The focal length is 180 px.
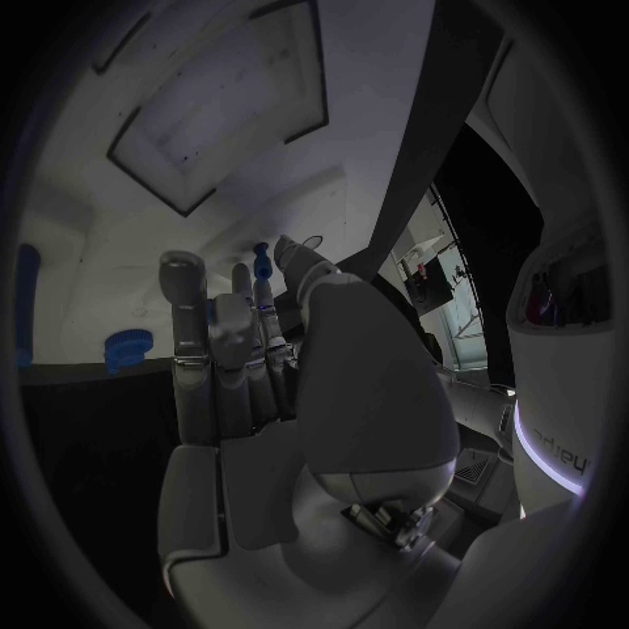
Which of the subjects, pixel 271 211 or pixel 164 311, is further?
pixel 164 311

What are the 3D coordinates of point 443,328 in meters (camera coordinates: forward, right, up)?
(2.973, 2.704, -0.230)

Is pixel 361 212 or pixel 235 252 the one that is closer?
pixel 235 252

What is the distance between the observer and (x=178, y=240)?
0.09m

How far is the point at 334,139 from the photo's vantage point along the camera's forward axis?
0.255 ft

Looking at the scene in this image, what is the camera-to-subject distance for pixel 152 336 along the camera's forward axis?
0.16 metres

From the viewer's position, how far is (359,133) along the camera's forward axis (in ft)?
0.26

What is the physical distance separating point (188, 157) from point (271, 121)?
0.04 m

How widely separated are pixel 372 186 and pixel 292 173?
7.8 cm

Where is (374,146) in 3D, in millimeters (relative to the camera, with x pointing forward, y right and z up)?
(90, 41, 87)

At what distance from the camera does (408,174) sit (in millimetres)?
130

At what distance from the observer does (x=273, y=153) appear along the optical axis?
7.2cm

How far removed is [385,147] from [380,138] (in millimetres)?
11

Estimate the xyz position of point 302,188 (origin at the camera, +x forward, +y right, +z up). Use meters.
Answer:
(0.099, -0.005, 0.063)

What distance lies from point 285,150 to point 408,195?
16.0 cm

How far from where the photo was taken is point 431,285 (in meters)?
1.38

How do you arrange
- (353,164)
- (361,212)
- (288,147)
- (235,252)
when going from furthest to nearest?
(361,212)
(235,252)
(353,164)
(288,147)

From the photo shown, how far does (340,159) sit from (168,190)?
0.305 ft

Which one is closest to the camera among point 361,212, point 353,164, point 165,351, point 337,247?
point 353,164

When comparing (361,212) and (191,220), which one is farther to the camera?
(361,212)

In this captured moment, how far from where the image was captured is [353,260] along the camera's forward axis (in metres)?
0.28

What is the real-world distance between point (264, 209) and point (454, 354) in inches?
165.87

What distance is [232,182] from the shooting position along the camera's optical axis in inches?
2.98
